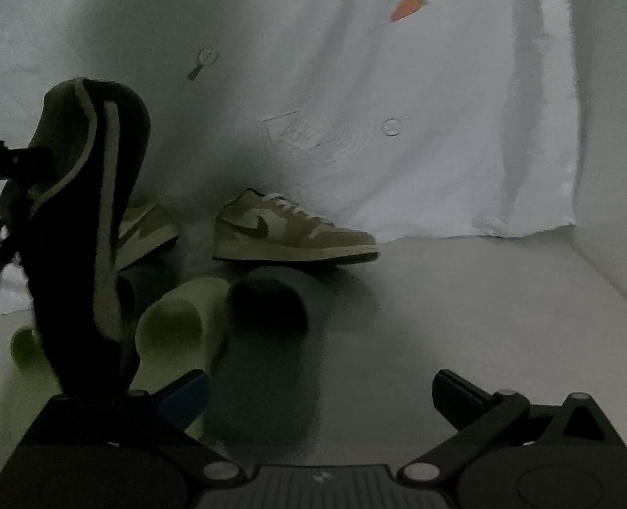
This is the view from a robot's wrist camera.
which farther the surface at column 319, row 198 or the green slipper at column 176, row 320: the surface at column 319, row 198
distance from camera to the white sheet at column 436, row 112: 17.6 in
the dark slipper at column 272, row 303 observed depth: 13.7 in
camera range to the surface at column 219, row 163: 18.8 in
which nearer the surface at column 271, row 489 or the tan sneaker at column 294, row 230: the surface at column 271, row 489
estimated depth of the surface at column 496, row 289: 16.2 in
